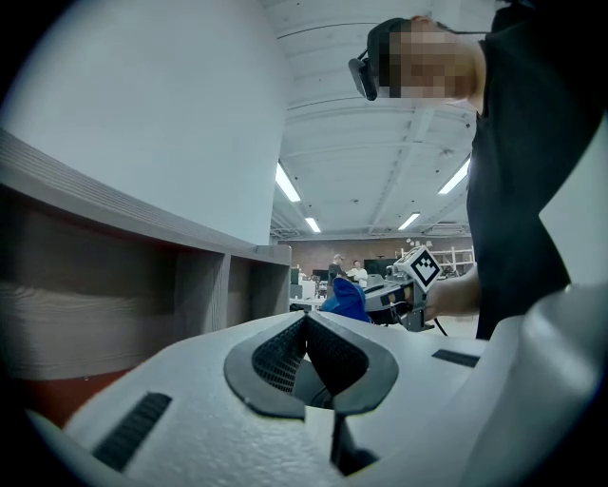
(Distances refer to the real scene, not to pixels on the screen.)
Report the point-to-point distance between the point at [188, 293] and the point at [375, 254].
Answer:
414cm
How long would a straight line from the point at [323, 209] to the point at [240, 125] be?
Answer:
312cm
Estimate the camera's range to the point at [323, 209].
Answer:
339cm
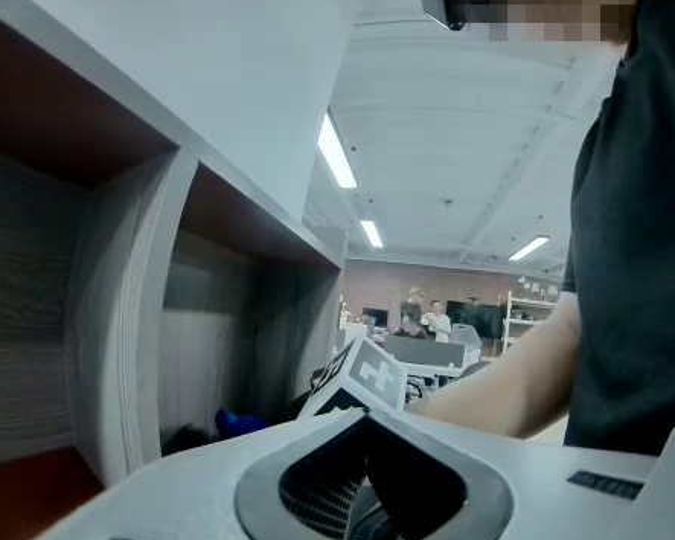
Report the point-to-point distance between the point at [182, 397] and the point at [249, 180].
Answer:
26cm
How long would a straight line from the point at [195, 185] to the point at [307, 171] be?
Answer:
42cm
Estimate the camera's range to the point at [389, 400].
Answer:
16cm
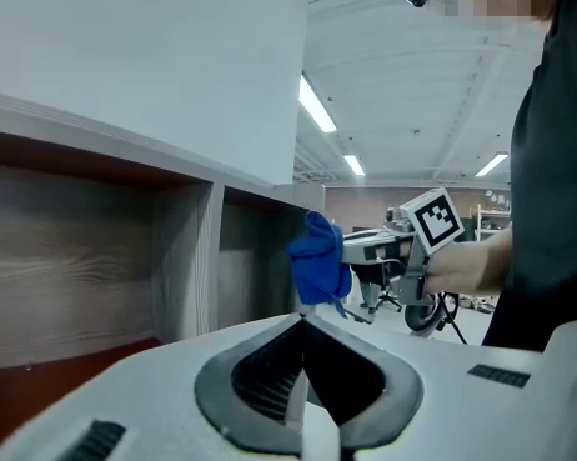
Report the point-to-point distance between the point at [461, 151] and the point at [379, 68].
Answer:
222cm
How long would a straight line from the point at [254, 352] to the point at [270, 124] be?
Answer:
48cm
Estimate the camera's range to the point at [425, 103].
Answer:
170cm
